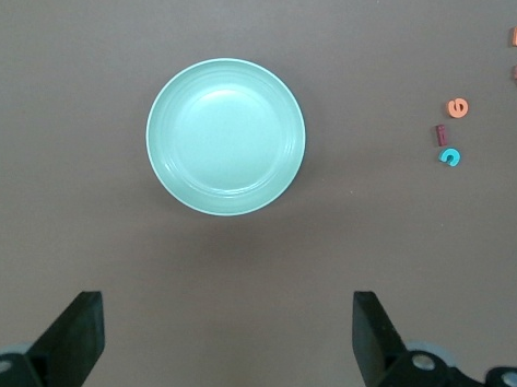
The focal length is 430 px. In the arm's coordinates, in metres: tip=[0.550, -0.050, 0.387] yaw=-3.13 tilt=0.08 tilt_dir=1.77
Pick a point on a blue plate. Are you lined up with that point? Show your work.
Blue plate: pixel (224, 132)
Where the gripper would land: (243, 139)
Error right in the image ≈ -0.024 m
Error up in the image ≈ 0.008 m
Image right, in the arm's axes = (cos(yaw), sin(yaw)) = (cos(-3.13), sin(-3.13)) = (-1.000, -0.012)
Image up, in the arm's axes = (-sin(yaw), cos(yaw)) = (0.012, -1.000)
Move = error right · image right + error up · image up = -0.024 · (-1.000, -0.012) + 0.008 · (0.012, -1.000) = (0.024, -0.008) m
Target = tip + move = (0.550, -0.050) + (0.024, -0.008) = (0.574, -0.058) m
Length of the move = √(0.024² + (-0.008)²) = 0.025 m
Lined up (within 0.02 m)? 0.025 ≥ 0.02, so no
